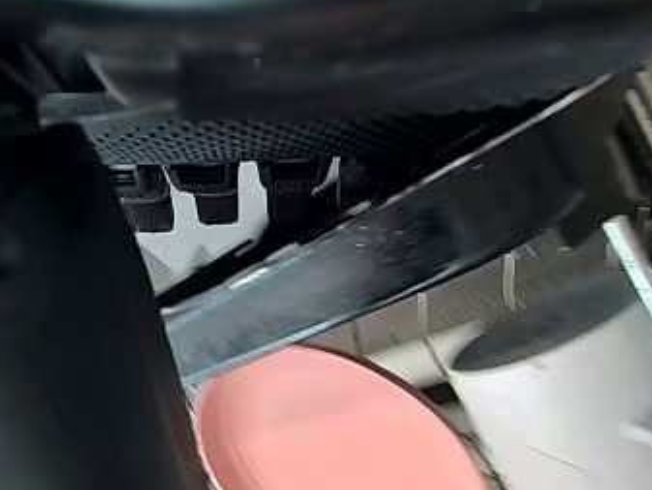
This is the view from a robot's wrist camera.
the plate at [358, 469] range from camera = 37.1 cm
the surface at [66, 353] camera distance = 5.1 cm
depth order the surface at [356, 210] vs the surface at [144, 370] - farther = the surface at [356, 210]
